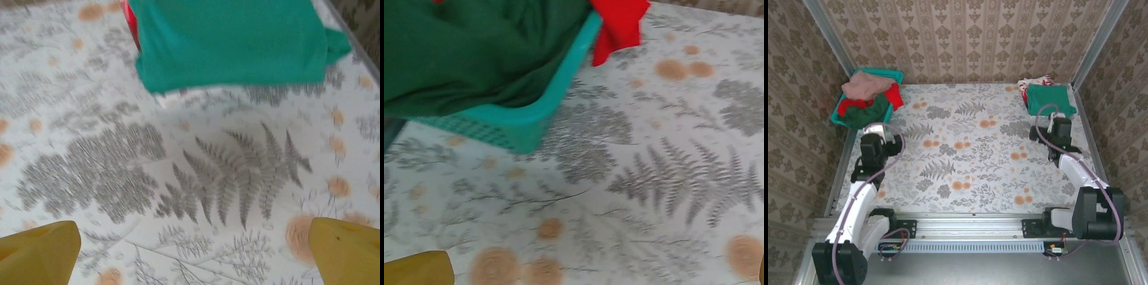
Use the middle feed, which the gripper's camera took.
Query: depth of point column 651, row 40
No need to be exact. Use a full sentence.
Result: The distance between the lens and point column 651, row 40 is 17 inches.
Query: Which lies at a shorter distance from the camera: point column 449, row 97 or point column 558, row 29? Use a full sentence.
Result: Of the two, point column 449, row 97 and point column 558, row 29, the one nearest the camera is point column 449, row 97.
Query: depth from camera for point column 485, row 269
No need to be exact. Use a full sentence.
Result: Looking through the camera, point column 485, row 269 is about 10 inches away.
